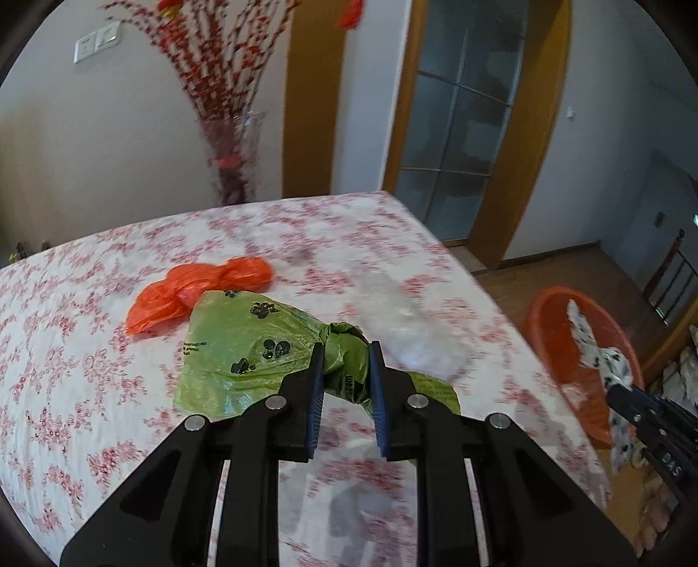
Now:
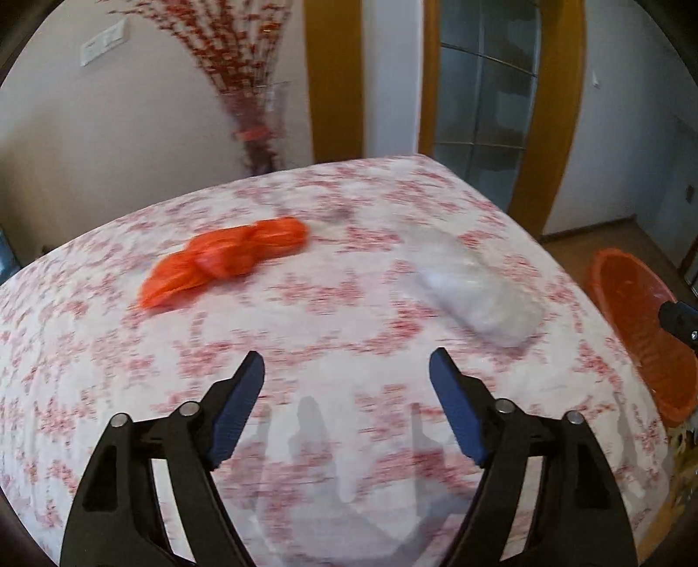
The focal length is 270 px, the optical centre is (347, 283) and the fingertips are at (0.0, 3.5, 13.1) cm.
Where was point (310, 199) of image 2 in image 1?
[277, 238]
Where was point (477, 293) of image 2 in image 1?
[409, 339]
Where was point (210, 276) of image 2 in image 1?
[190, 309]
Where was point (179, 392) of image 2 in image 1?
[168, 409]
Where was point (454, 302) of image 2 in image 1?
[390, 345]
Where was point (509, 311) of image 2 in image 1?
[435, 354]
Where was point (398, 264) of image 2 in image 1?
[348, 307]
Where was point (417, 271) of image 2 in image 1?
[363, 314]
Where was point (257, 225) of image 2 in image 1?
[230, 264]
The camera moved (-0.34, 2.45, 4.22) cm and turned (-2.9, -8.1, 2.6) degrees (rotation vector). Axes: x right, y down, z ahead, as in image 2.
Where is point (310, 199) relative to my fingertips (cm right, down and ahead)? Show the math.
Match in image 1: (277, 238)
Lens distortion: small
Without the rotation = (277, 238) rotated by (2.9, 8.1, -2.6) degrees = (314, 228)
Parallax in y = 228 - 199 = 29 px
Pixels from centre = 228 - 283 = -55 px
Depth = (focal length * move down - pixels from centre * move ahead) / parallax = (270 * 2.45 - (-55) * 4.22) / 29 = (661.5 - (-232.1)) / 29 = 893.6 / 29 = 30.8 cm
Right of the camera ≈ -4.4 cm
Down from the camera ≈ -9.9 cm
From the fingertips = (right, down, depth) - fingertips = (-4.4, -9.9, 30.8) - (0.0, 3.5, 13.1) = (-4.4, -13.4, 17.7) cm
Between the fingers? no
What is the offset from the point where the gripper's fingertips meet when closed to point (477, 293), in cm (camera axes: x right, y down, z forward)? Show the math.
Match in image 1: (409, 339)
Lens distortion: small
Without the rotation = (409, 339) rotated by (2.9, 8.1, -2.6) degrees = (452, 323)
Parallax in y = 323 - 293 = 30 px
Pixels from centre = 323 - 283 = 40 px
Depth = (focal length * move down - pixels from centre * move ahead) / parallax = (270 * 2.45 - 40 * 4.22) / 30 = (661.5 - 168.8) / 30 = 492.7 / 30 = 16.4 cm
Right of the camera ≈ 8.6 cm
Down from the camera ≈ 0.7 cm
From the fingertips = (right, down, depth) - fingertips = (8.6, 0.7, 16.4) - (0.0, 3.5, 13.1) = (8.6, -2.8, 3.3) cm
Between the fingers? no
